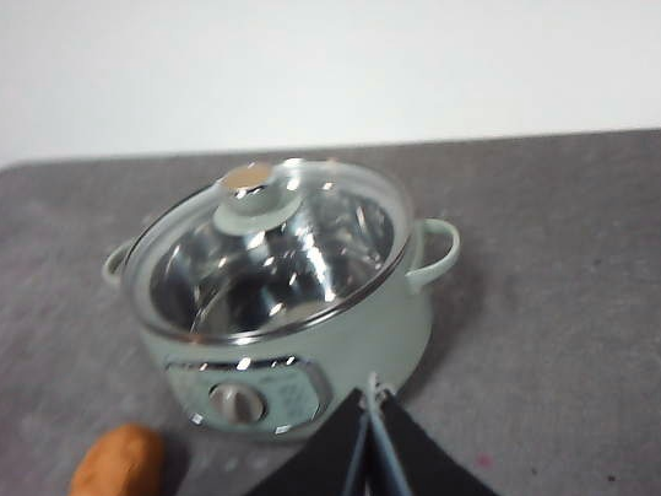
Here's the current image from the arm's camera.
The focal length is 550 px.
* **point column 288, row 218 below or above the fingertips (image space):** Above
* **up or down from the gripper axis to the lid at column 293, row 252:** Down
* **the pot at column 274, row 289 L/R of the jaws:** Left
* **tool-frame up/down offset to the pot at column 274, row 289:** 12.6 cm down
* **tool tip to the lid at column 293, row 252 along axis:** 40.1 cm
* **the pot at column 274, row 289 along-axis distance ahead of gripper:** 40.6 cm
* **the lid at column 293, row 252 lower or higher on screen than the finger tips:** Higher
